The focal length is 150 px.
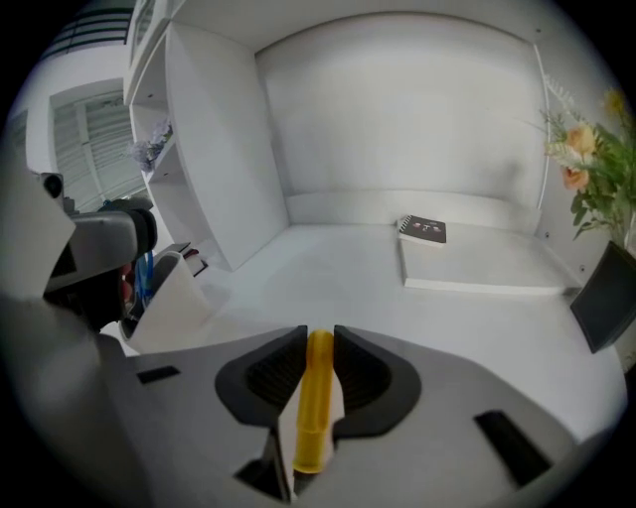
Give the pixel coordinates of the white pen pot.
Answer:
[176,295]

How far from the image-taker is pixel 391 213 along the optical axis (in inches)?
12.54

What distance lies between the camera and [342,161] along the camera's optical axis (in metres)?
0.309

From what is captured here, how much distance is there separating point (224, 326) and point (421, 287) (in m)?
0.261

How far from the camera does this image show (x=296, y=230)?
1.261ft

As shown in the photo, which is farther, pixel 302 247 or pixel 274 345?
pixel 302 247

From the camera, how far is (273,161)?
1.109 feet

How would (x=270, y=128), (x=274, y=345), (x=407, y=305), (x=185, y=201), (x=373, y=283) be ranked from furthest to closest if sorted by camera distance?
(x=185, y=201) > (x=270, y=128) > (x=373, y=283) > (x=407, y=305) > (x=274, y=345)

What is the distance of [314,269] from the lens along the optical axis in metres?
0.240

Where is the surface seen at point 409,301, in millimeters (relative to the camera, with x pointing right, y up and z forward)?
(106, -55, 158)

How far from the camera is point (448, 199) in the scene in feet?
0.828

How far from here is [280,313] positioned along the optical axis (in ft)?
0.582

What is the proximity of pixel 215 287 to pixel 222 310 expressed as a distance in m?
0.069

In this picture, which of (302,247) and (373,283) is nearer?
(373,283)

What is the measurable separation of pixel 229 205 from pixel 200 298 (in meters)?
0.167

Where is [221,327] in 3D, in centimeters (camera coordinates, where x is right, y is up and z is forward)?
(-13.1, -9.7, 16.5)

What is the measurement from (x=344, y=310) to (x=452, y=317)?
0.125 m

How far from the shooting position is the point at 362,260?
239 millimetres
